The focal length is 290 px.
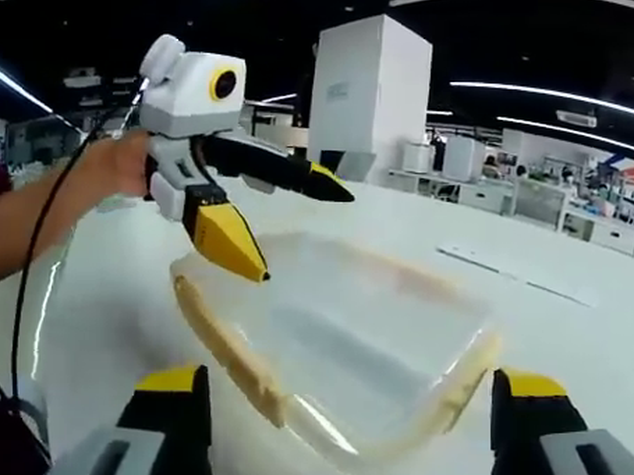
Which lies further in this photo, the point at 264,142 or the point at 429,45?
the point at 429,45

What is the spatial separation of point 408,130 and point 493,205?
160.7 centimetres

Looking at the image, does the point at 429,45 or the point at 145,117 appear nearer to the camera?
the point at 145,117

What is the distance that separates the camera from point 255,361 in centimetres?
11.1

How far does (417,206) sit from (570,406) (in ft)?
3.01

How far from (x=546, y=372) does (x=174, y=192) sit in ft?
1.09

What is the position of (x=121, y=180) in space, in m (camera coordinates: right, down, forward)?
(-0.165, -0.048, 0.205)

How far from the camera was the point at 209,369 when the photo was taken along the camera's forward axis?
20.5cm

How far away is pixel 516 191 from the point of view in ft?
6.31

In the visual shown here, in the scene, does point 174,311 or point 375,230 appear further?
point 375,230

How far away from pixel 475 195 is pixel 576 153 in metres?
4.92

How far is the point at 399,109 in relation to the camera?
3.12 m

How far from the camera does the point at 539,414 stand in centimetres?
5.8

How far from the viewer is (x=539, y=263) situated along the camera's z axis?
459 millimetres

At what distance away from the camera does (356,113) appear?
309.4 cm

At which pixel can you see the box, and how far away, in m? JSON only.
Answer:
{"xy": [335, 339], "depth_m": 0.256}

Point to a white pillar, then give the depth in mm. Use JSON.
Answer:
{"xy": [369, 87], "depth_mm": 2912}

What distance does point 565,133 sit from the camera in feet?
14.47

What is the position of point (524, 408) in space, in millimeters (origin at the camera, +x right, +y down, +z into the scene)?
(64, 55, 64)
